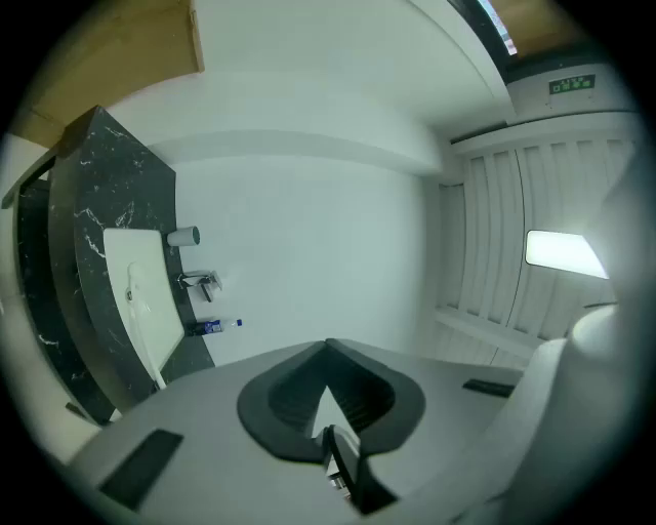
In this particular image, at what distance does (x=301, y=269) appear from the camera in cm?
83.8

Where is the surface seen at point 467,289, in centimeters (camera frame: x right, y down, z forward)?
(143.6, 30.0, 126.9)

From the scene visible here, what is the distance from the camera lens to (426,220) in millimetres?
1240

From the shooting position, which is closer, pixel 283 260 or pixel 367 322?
pixel 283 260

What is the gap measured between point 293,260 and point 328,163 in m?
0.588

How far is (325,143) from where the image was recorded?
635mm

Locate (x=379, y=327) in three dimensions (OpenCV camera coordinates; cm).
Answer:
(41.8, 54.6, 117.2)

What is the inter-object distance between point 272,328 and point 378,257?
0.819m

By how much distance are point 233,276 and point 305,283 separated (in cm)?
38.5

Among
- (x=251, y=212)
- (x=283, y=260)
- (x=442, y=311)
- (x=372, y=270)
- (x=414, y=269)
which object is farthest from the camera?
(x=442, y=311)

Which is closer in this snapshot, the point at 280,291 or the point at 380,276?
the point at 280,291

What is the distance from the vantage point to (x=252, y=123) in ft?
1.482

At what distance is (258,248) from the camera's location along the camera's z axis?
73.1 centimetres

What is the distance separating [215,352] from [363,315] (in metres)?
0.976

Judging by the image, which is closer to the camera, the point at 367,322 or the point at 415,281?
the point at 367,322

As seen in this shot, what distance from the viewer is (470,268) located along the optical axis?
121.8cm

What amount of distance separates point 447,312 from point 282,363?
193.5 cm

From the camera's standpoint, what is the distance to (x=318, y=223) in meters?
0.837

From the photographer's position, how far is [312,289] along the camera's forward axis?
881 mm

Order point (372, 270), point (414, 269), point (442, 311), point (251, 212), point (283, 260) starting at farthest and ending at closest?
point (442, 311), point (414, 269), point (372, 270), point (283, 260), point (251, 212)

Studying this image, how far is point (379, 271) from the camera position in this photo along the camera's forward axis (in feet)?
3.524

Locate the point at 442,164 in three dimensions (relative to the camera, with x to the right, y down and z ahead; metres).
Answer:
(0.902, -0.763, 0.951)

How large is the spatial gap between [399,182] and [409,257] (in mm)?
607
